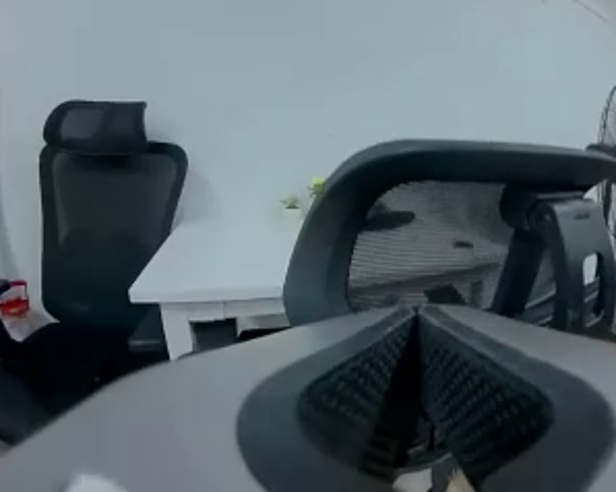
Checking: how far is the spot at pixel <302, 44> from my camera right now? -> It's roughly 40.4 in from the lens.
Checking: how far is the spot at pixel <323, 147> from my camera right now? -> It's roughly 45.6 in from the lens.
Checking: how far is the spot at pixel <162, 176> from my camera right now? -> It's roughly 38.9 in from the lens.
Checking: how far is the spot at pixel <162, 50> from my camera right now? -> It's roughly 38.0 in from the lens.
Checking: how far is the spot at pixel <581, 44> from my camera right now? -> It's roughly 47.7 in from the lens.
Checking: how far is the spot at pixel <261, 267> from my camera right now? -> It's roughly 29.5 in from the lens.
